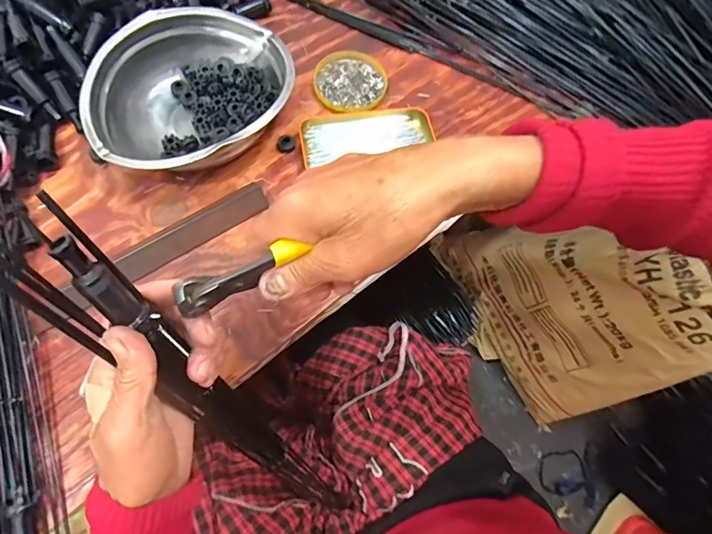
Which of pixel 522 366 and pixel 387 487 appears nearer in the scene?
pixel 387 487

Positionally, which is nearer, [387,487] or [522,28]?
[387,487]

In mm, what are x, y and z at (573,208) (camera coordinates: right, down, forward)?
(106, -29, 236)

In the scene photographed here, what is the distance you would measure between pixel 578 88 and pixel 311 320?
0.43m

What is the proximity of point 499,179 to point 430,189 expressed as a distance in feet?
0.10

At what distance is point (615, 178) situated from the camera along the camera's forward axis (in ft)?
0.73

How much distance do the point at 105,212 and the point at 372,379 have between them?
37.6cm

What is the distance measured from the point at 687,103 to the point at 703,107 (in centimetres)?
1.8

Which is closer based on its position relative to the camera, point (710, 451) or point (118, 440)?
point (118, 440)

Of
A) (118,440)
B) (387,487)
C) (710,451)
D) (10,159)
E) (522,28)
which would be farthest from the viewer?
(710,451)

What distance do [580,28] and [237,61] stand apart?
0.42 m

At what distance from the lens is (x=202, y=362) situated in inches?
11.12

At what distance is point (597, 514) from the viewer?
1.17 m

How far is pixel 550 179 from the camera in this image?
0.716 feet

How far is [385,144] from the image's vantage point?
1.704 ft

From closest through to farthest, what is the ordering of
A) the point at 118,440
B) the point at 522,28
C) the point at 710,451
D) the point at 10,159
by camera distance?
the point at 118,440
the point at 10,159
the point at 522,28
the point at 710,451

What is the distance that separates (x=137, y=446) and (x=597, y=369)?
0.99 meters

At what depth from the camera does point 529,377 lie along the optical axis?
1151mm

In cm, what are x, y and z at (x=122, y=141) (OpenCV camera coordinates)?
(-23.7, -12.7, 44.7)

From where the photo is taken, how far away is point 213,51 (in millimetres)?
524

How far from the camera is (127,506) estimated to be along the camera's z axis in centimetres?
24.2

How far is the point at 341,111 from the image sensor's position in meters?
0.53

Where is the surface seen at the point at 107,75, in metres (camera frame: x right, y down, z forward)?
(-0.247, -0.191, 0.438)
